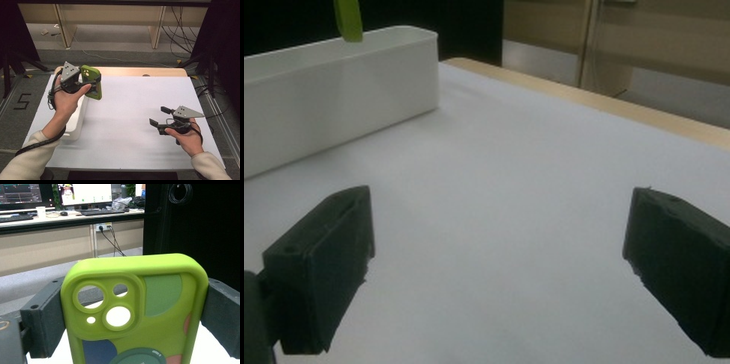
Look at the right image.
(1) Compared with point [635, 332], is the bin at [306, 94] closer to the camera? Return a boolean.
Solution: False
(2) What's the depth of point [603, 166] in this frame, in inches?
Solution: 13.2 inches
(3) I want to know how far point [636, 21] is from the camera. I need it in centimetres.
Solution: 154.2 centimetres
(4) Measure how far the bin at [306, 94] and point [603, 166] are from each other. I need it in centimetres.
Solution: 30.7 centimetres
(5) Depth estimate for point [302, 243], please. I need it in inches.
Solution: 2.5 inches
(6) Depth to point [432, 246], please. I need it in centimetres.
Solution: 25.2 centimetres
